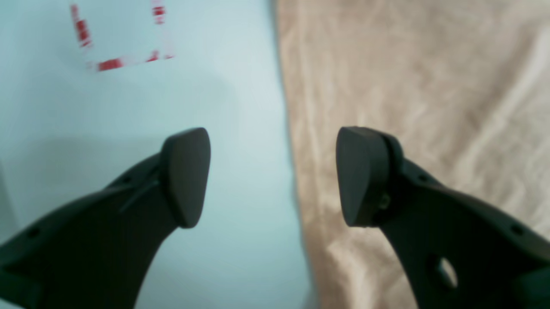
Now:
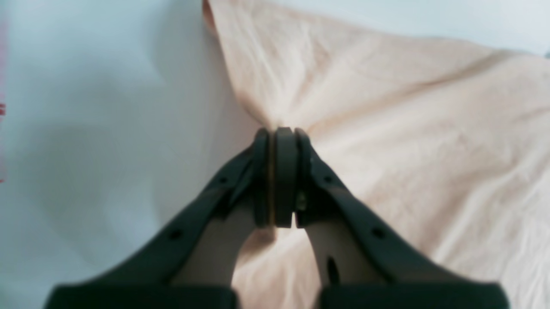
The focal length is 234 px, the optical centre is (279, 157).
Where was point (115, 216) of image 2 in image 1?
[252, 79]
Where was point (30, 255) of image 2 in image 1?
[213, 104]
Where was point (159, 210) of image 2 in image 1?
[275, 73]
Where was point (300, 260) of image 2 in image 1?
[375, 101]
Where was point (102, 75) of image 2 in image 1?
out of view
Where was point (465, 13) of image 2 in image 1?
out of view
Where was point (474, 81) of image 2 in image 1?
out of view
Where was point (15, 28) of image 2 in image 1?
out of view
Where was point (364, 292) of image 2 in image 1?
on the gripper
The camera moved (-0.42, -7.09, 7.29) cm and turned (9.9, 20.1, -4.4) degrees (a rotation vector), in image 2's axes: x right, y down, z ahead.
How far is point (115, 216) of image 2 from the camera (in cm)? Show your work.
Same point in image 1: (252, 79)
Lens distortion: small
Corrected for the turn = (252, 79) rotated by (-9.9, -20.1, 4.4) degrees = (170, 111)
Parallax in y = 111 - 216 = -105 px
Pixels from centre = 111 - 157 = -46 px
Depth = (focal length * move down - pixels from centre * move ahead) / parallax = (234 * (-7.09) - (-46) * 7.29) / (-105) = (-1659.06 - (-335.34)) / (-105) = -1323.72 / (-105) = 12.6 cm
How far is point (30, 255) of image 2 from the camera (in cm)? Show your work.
Same point in image 1: (213, 104)
Lens distortion: too large to triangulate
Depth ≈ 11.5 cm
